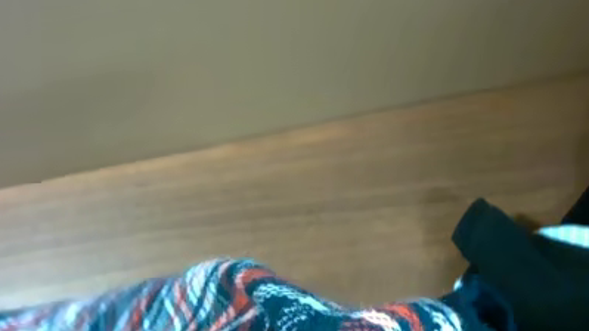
<question>pixel (x=352, y=113) or pixel (x=394, y=260) nearer to camera</question>
<answer>Pixel (x=394, y=260)</answer>
<question>Pixel (x=371, y=24) or pixel (x=217, y=120), farther from camera?</question>
<answer>Pixel (x=217, y=120)</answer>
<question>How far away does pixel (x=174, y=197) sit from the point where this was shot?</question>
<answer>Approximately 55.4 centimeters</answer>
<question>What's the depth to pixel (x=512, y=327)?</question>
<answer>Approximately 34.6 centimeters</answer>
<question>Can you tell how far pixel (x=489, y=126) is from the camera?</question>
<answer>Approximately 53.2 centimeters</answer>
<question>distance from pixel (x=512, y=327) to pixel (x=394, y=260)?</question>
<answer>Approximately 14.1 centimeters</answer>
